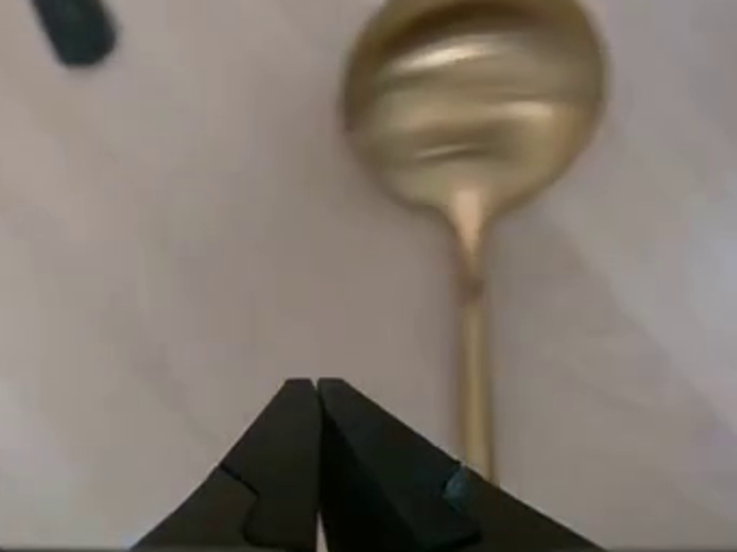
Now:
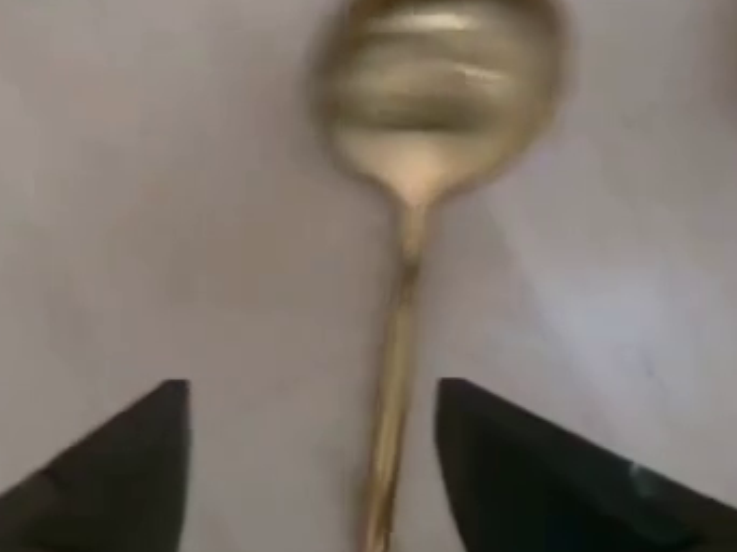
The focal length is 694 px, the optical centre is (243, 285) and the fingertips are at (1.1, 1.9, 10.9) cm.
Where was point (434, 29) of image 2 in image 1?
[457, 55]
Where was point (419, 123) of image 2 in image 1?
[457, 147]
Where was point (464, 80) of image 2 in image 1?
[496, 99]
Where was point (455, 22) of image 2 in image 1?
[477, 50]
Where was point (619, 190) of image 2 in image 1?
[694, 176]
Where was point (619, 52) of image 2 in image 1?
[666, 37]
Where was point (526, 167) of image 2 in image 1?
[581, 169]
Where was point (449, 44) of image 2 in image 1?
[474, 67]
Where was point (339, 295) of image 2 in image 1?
[406, 319]
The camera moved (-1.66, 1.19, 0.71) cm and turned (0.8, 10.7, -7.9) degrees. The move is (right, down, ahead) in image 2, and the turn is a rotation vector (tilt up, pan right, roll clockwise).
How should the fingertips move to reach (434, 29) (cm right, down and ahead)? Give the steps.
Same point in image 1: (457, 55)
Lens distortion: small
Corrected for the turn = (457, 55) rotated by (-0.8, -10.7, 7.9) degrees = (348, 97)
Disparity in x = 348 - 434 = -86 px
Pixels from centre = 348 - 243 = 105 px
Depth = (focal length * move right - pixels from centre * move ahead) / disparity = (694 * (-1.66) - 105 * 0.71) / (-86) = (-1152.04 - 74.55) / (-86) = -1226.59 / (-86) = 14.3 cm
Right of the camera = (x - centre x) * depth / focal length = (434 - 243) * 14.3 / 694 = 3.9 cm
Down from the camera = (y - centre y) * depth / focal length = (29 - 285) * 14.3 / 694 = -5.3 cm
From the fingertips = (right, down, depth) - fingertips = (3.9, -5.3, 14.3) - (1.1, 1.9, 10.9) = (2.8, -7.2, 3.4) cm
Between the fingers? no
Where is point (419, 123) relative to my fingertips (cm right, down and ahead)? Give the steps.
Same point in image 1: (457, 147)
Lens distortion: small
Corrected for the turn = (457, 147) rotated by (-0.8, -10.7, 7.9) degrees = (337, 183)
Disparity in x = 337 - 419 = -82 px
Pixels from centre = 337 - 243 = 94 px
Depth = (focal length * move right - pixels from centre * move ahead) / disparity = (694 * (-1.66) - 94 * 0.71) / (-82) = (-1152.04 - 66.74) / (-82) = -1218.78 / (-82) = 14.9 cm
Right of the camera = (x - centre x) * depth / focal length = (419 - 243) * 14.9 / 694 = 3.8 cm
Down from the camera = (y - centre y) * depth / focal length = (123 - 285) * 14.9 / 694 = -3.5 cm
From the fingertips = (right, down, depth) - fingertips = (3.8, -3.5, 14.9) - (1.1, 1.9, 10.9) = (2.7, -5.4, 4.0) cm
Between the fingers? no
